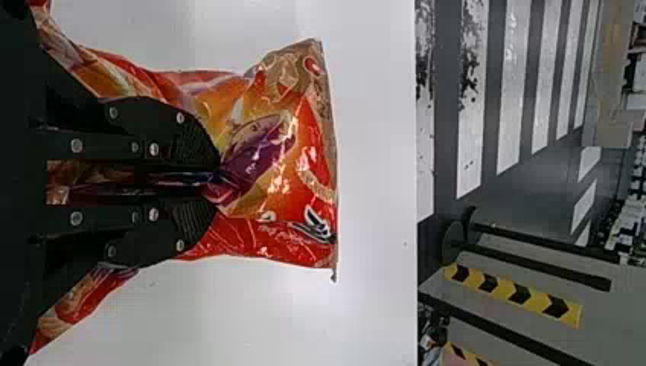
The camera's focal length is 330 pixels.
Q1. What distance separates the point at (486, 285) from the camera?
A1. The point at (486, 285) sits about 2161 mm away.

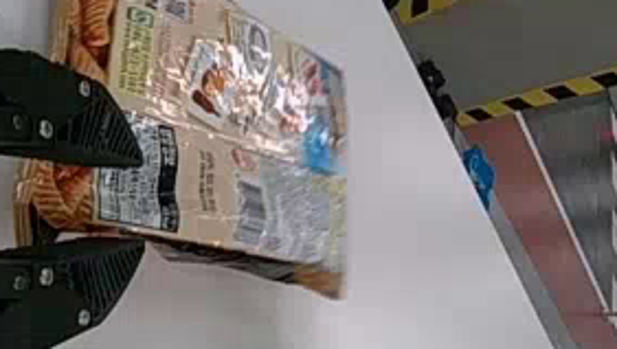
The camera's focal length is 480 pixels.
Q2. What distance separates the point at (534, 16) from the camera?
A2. The point at (534, 16) sits about 1990 mm away.

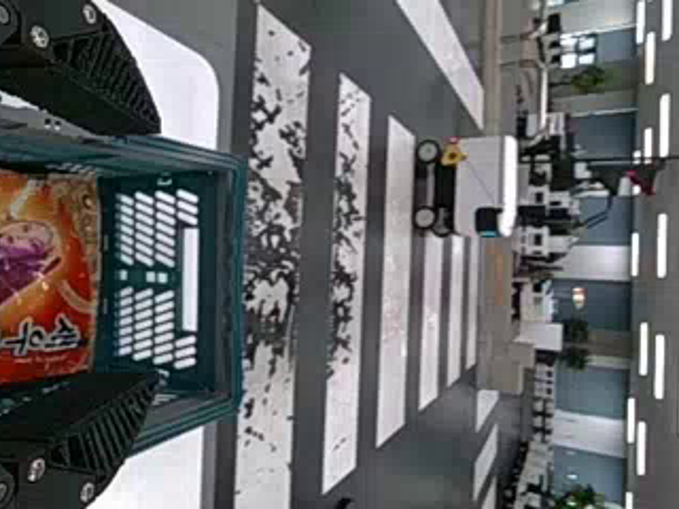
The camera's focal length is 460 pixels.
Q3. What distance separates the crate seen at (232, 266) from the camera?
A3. The crate seen at (232, 266) sits about 366 mm away.

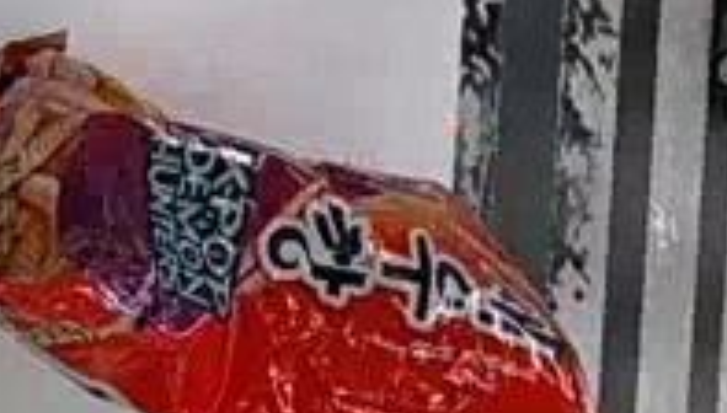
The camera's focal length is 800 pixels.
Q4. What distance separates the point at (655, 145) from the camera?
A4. The point at (655, 145) sits about 2992 mm away.

